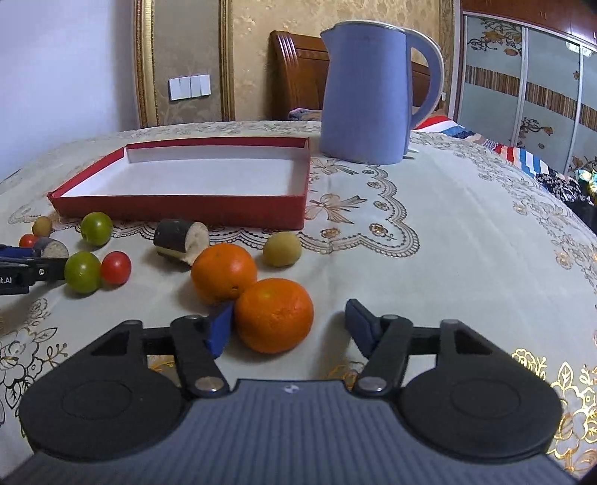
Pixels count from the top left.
In this image, the depth of the green fruit at column 96, row 224 is roughly twenty-two centimetres.
Along the camera's viewing axis, the green tomato at column 84, row 266 is seventeen centimetres out.
The orange at column 274, row 310 has a width of four centimetres.
Of the orange at column 274, row 310 and the tall lavender kettle, the one nearer the lens is the orange.
